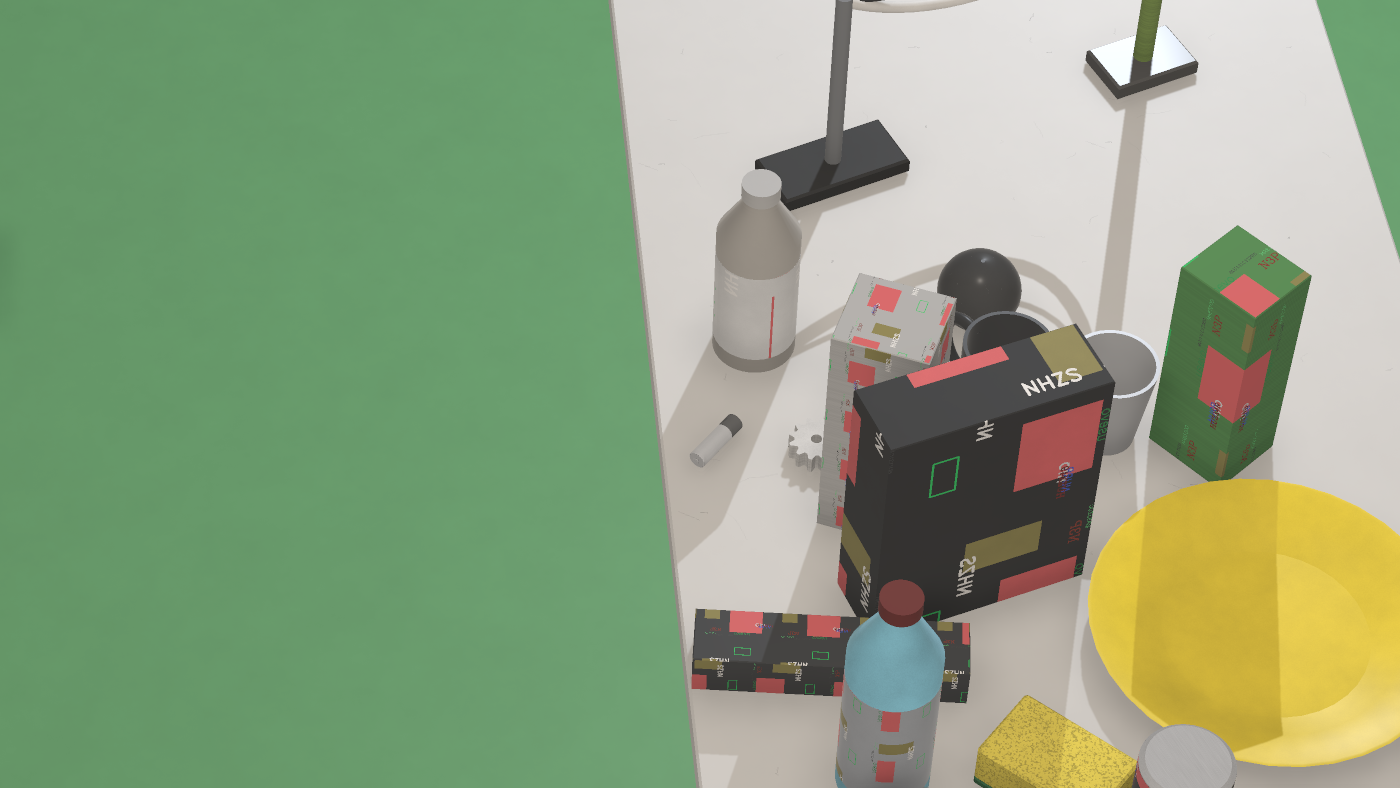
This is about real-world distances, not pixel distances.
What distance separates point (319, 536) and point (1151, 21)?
1240 millimetres

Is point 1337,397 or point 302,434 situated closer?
point 1337,397

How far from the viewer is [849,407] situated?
2.398m

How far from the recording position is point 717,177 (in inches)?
108.27

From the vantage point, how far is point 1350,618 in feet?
8.045

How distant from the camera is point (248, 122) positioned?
4.056 metres

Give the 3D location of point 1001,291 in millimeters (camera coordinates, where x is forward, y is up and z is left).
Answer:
(2595, 80, -235)

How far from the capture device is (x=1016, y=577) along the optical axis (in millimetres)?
2445

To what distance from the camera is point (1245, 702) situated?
7.871 ft

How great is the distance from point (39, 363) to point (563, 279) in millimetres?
610

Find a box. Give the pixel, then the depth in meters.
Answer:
(799, 653), 2.379 meters

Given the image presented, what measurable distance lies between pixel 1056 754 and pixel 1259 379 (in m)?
0.344

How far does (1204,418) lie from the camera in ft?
8.211

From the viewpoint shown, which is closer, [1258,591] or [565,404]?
[1258,591]

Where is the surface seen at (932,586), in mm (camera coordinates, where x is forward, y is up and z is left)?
(2410, -140, -168)

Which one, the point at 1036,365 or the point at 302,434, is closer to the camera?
the point at 1036,365

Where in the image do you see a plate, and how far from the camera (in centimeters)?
(1256, 619), 245.0 centimeters

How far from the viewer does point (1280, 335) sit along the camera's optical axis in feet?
8.030

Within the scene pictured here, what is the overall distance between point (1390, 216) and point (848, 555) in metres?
1.759
